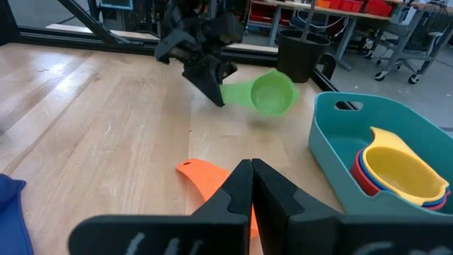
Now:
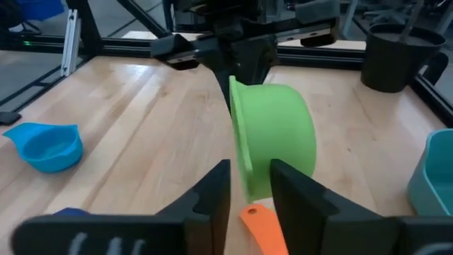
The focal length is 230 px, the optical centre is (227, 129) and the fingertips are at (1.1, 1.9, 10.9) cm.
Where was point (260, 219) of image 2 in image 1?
[195, 168]
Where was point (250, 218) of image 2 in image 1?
[186, 168]
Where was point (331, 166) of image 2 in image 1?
[253, 131]
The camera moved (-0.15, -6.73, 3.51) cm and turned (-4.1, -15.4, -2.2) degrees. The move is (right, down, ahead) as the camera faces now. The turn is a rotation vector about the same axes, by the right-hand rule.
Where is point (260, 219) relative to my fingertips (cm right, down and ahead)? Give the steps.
In image 1: (195, 168)
Lens distortion: small
With the camera's turn undone = (195, 168) rotated by (4.1, 15.4, 2.2) degrees = (256, 151)
Shift in y = 151 − 219 = -68 px
Pixels from centre = 151 − 129 = 22 px
Depth = (focal length × move down − pixels from centre × move ahead) ÷ shift = (230 × (-6.73) − 22 × 3.51) ÷ (-68) = (-1547.9 − 77.22) ÷ (-68) = -1625.12 ÷ (-68) = 23.9 cm
Right of the camera = (x − centre x) × depth ÷ focal length = (260 − 227) × 23.9 ÷ 230 = 3.4 cm
Down from the camera = (y − centre y) × depth ÷ focal length = (219 − 129) × 23.9 ÷ 230 = 9.4 cm
Offset = (right, down, depth) − fingertips = (3.4, 9.4, 23.9) − (1.1, 1.9, 10.9) = (2.3, 7.5, 13.0) cm
If I closed now, would that point be between the fingertips? no
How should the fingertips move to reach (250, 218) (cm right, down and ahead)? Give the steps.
In image 1: (186, 168)
Lens distortion: small
With the camera's turn undone = (186, 168) rotated by (4.1, 15.4, 2.2) degrees = (247, 150)
Shift in y = 150 − 218 = -68 px
Pixels from centre = 150 − 129 = 21 px
Depth = (focal length × move down − pixels from centre × move ahead) ÷ shift = (230 × (-6.73) − 21 × 3.51) ÷ (-68) = (-1547.9 − 73.71) ÷ (-68) = -1621.61 ÷ (-68) = 23.8 cm
Right of the camera = (x − centre x) × depth ÷ focal length = (250 − 227) × 23.8 ÷ 230 = 2.4 cm
Down from the camera = (y − centre y) × depth ÷ focal length = (218 − 129) × 23.8 ÷ 230 = 9.2 cm
Offset = (right, down, depth) − fingertips = (2.4, 9.2, 23.8) − (1.1, 1.9, 10.9) = (1.3, 7.3, 12.9) cm
If I closed now, would that point be between the fingertips? no
